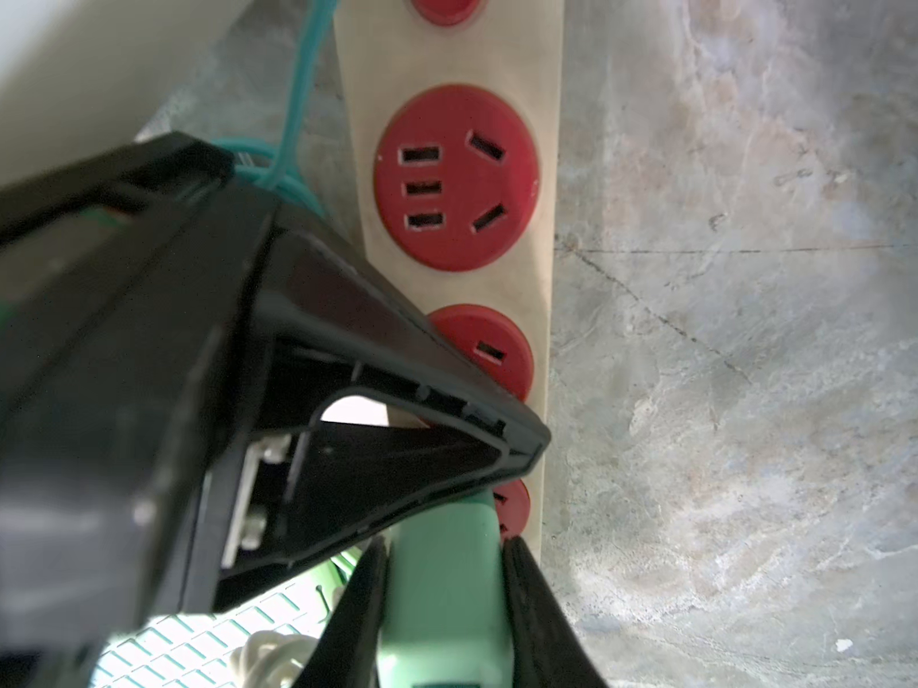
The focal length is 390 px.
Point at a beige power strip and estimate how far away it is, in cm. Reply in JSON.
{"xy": [499, 53], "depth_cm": 7.9}
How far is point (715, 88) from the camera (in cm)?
10.4
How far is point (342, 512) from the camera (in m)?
0.084
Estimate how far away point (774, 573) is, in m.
0.167
